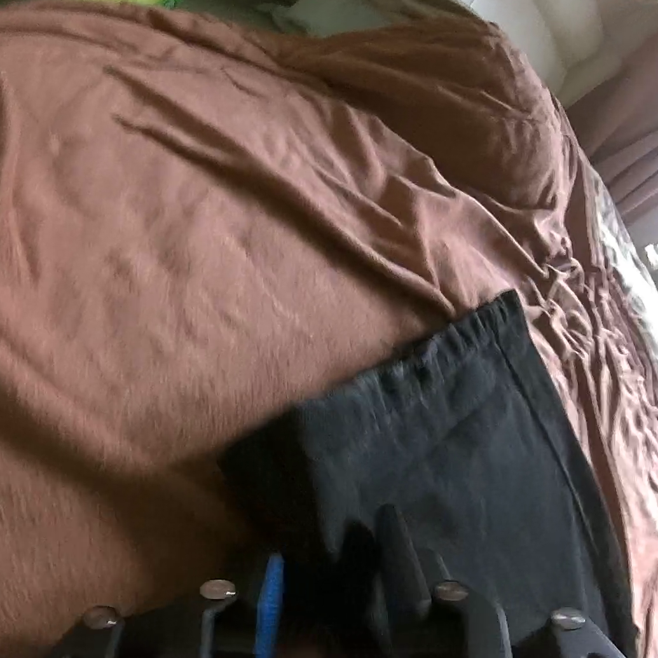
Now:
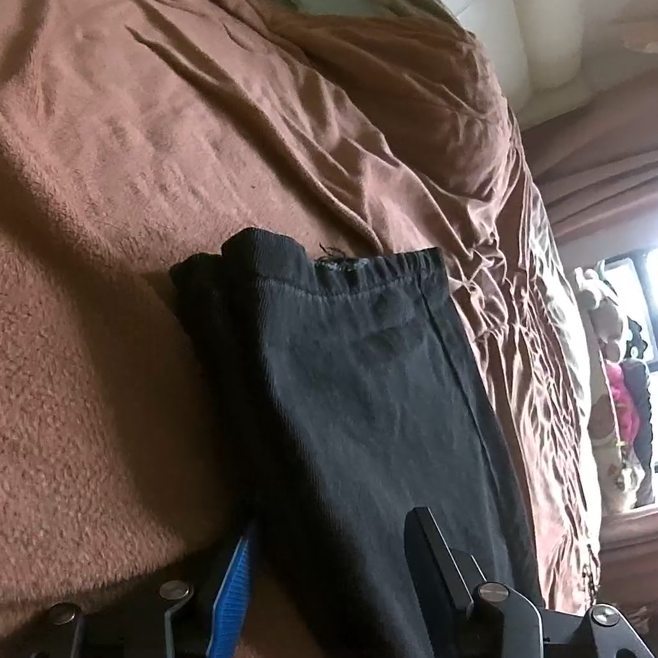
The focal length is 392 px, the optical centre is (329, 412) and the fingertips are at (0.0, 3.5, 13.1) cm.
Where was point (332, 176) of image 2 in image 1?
[386, 231]
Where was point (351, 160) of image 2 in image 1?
[403, 204]
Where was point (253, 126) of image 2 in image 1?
[283, 201]
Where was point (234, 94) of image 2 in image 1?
[251, 169]
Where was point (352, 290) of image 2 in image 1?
[424, 387]
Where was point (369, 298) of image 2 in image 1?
[445, 385]
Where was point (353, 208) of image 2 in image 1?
[415, 268]
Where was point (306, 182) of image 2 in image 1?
[357, 254]
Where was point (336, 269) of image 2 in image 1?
[404, 372]
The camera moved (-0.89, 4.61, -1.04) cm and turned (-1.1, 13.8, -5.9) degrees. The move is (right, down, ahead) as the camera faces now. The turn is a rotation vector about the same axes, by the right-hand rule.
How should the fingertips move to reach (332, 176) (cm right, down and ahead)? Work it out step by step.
Same point in image 1: (386, 231)
Lens distortion: too large to triangulate
Estimated depth ≈ 22.6 cm
Right of the camera ≈ 0.2 cm
Down from the camera ≈ -15.7 cm
Offset = (right, down, depth) - fingertips = (0.2, -15.7, 22.6) - (0.0, 3.5, 13.1) = (0.2, -19.2, 9.5) cm
Between the fingers? no
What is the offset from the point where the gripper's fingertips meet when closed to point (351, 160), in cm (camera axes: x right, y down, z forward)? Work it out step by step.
Same point in image 1: (403, 204)
Lens distortion: too large to triangulate
Estimated depth ≈ 24.4 cm
Right of the camera ≈ 1.6 cm
Down from the camera ≈ -18.6 cm
Offset = (right, down, depth) - fingertips = (1.6, -18.6, 24.4) - (0.0, 3.5, 13.1) = (1.6, -22.1, 11.3) cm
Between the fingers? no
